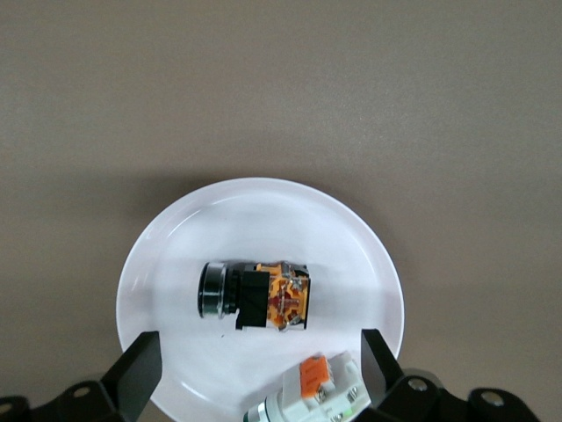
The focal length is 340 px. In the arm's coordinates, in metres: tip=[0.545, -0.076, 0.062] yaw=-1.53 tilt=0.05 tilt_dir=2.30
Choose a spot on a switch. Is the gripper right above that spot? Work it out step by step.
Switch: at (255, 296)
Spot straight below the gripper: (266, 304)
Error right in the image ≈ -0.007 m
Error up in the image ≈ 0.004 m
Image right, in the arm's axes = (cos(yaw), sin(yaw)) = (cos(-1.53), sin(-1.53)) = (0.041, -0.999)
Image up, in the arm's axes = (-sin(yaw), cos(yaw)) = (0.999, 0.041)
Move = error right · image right + error up · image up = -0.007 · (0.041, -0.999) + 0.004 · (0.999, 0.041) = (0.004, 0.007) m
Target = tip + move = (0.545, -0.076) + (0.004, 0.007) = (0.549, -0.069) m
Distance to move = √(0.004² + 0.007²) = 0.008 m
Lined up (within 0.02 m)? 0.008 < 0.02, so yes
